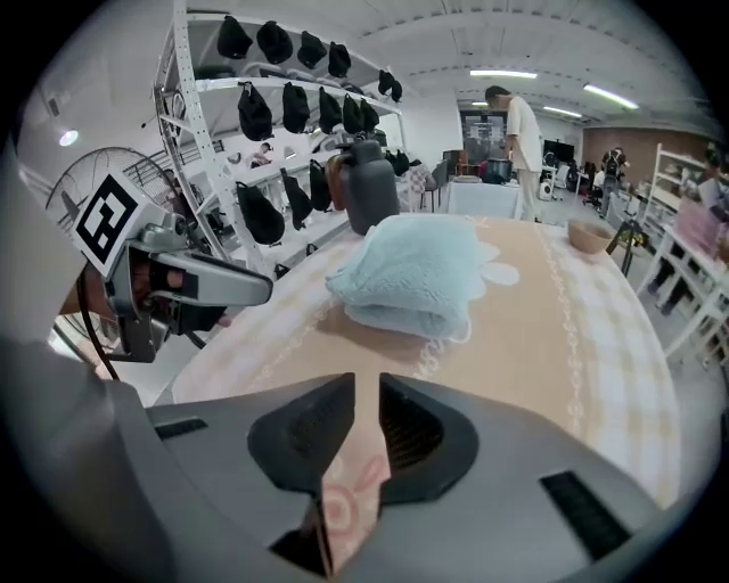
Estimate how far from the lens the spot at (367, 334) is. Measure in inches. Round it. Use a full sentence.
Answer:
From where the picture was taken, the spot at (367, 334) is about 8 in away.
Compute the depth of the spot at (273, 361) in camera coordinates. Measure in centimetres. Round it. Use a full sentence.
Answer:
The range from the camera to the spot at (273, 361) is 20 cm.
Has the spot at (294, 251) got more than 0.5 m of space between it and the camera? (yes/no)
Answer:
Yes
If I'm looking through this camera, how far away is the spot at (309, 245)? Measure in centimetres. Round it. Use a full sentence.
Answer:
Measured from the camera, the spot at (309, 245) is 85 cm away.
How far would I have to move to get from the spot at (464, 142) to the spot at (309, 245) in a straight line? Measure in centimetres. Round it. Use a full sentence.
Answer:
The vector from the spot at (464, 142) to the spot at (309, 245) has a length of 572 cm.
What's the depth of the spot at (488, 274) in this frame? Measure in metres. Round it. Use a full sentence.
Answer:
The estimated depth of the spot at (488, 274) from the camera is 0.23 m.
